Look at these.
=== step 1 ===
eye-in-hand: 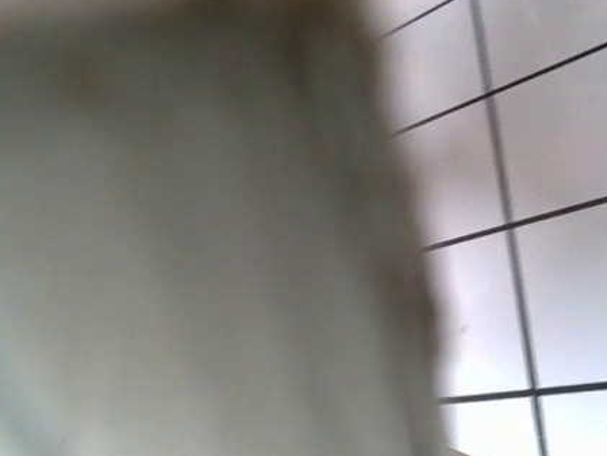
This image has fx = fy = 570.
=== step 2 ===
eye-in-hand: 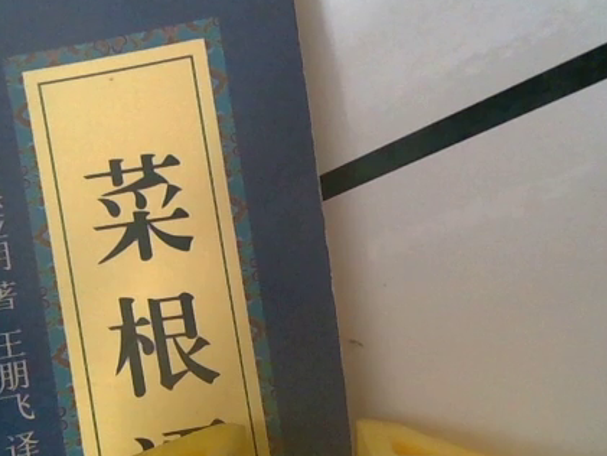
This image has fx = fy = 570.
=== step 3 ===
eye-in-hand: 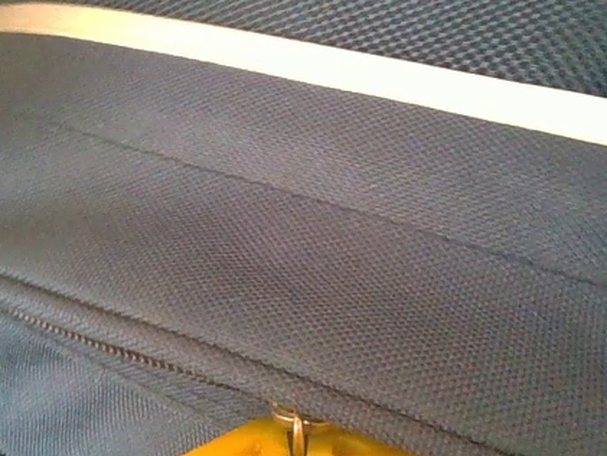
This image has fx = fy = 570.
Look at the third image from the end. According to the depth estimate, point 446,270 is 37.1 cm from the camera.
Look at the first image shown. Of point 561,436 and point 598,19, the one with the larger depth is point 598,19.
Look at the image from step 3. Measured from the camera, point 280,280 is 9.2 cm away.
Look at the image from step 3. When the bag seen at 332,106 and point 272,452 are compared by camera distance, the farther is the bag seen at 332,106.
